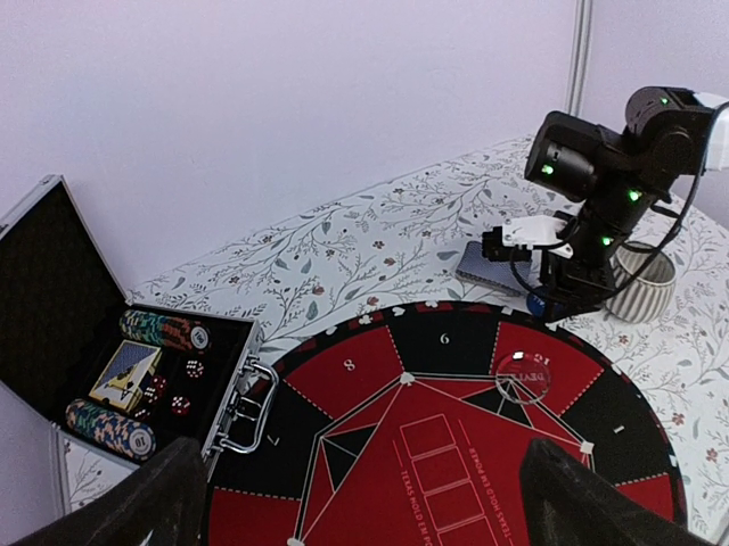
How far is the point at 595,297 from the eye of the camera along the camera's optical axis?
0.348m

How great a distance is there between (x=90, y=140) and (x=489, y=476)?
58.0cm

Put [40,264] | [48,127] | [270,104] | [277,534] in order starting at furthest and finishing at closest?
1. [270,104]
2. [48,127]
3. [40,264]
4. [277,534]

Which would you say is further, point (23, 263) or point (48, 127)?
point (48, 127)

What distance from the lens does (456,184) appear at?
2.161ft

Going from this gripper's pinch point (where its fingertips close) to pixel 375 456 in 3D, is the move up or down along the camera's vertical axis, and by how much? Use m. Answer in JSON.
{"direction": "down", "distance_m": 0.125}

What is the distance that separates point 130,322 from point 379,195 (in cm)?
43.8

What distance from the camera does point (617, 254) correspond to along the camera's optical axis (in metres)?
0.403

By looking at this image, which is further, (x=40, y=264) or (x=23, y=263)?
(x=40, y=264)

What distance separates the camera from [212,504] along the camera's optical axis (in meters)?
0.304

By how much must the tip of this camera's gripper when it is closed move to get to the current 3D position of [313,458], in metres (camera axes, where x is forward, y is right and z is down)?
(0.244, -0.045, 0.129)

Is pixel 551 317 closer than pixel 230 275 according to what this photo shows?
Yes

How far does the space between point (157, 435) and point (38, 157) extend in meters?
0.368

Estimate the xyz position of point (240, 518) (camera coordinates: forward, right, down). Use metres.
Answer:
(0.295, -0.110, 0.230)

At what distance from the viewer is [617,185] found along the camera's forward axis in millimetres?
282

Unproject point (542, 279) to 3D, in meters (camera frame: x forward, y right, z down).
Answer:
(0.393, 0.199, 0.012)

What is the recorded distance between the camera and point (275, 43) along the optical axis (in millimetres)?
444

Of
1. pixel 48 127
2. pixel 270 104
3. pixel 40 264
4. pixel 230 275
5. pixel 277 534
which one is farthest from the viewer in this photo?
pixel 230 275

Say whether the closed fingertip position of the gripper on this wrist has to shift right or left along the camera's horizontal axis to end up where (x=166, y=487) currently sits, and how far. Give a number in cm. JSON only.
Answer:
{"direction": "left", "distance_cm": 4.5}

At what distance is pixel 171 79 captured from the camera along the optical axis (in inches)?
15.89

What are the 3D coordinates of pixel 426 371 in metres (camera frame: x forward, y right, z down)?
(0.399, 0.070, 0.109)

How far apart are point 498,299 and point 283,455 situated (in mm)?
309

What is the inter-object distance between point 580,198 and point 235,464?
1.343 ft

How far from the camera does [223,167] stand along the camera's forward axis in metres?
0.512

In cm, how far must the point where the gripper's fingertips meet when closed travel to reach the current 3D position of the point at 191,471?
4.5

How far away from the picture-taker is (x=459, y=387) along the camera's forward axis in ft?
1.251

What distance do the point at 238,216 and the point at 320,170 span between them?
0.148 meters
